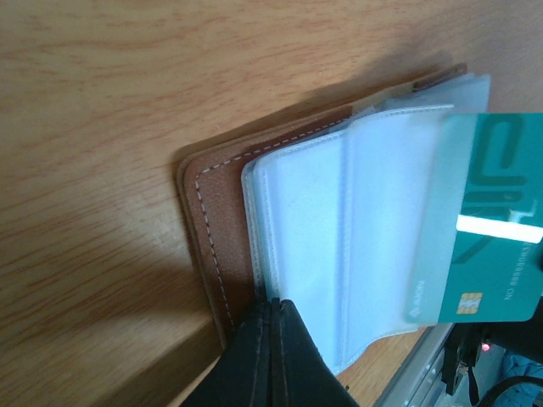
Prompt: Could you check whether the brown cover near 209,173 is right or left of the gripper in this image?
Response: Left

Prompt: State whether the teal credit card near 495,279 lies to the right or left of the brown cover near 209,173 as seen in the image.
Response: Right

Prompt: From where the camera sits, is the teal credit card closer or farther than the brown cover near 209,173?
Response: Farther

Prompt: Should the teal credit card go down or up in the frame in order to reach the brown cover near 209,173?
Response: Up

